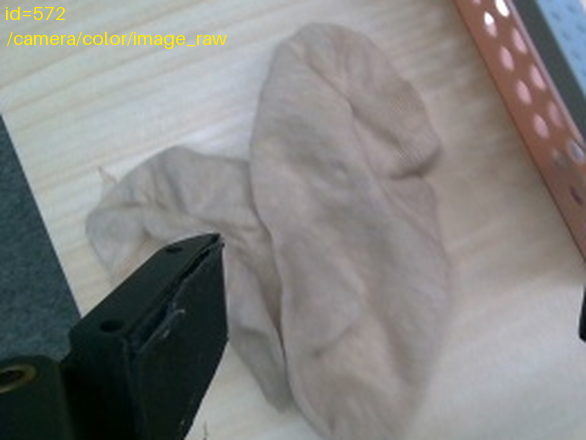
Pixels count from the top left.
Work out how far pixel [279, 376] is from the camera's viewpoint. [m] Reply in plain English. Looks like 0.21 m.
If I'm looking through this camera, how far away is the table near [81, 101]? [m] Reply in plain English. The depth is 0.23 m.
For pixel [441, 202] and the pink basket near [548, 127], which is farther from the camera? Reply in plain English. Pixel [441, 202] lies farther out.
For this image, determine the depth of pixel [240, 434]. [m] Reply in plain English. Close to 0.21 m.
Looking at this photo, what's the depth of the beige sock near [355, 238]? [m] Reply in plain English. Looks like 0.21 m.
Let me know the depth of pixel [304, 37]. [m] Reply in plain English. It's about 0.22 m away.
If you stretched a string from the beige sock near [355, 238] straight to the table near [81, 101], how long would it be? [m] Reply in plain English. ~0.13 m
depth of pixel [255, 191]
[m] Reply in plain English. I'd estimate 0.21 m.
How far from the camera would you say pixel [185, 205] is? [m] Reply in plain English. Approximately 0.22 m.
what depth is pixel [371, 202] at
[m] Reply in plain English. Looks like 0.21 m.
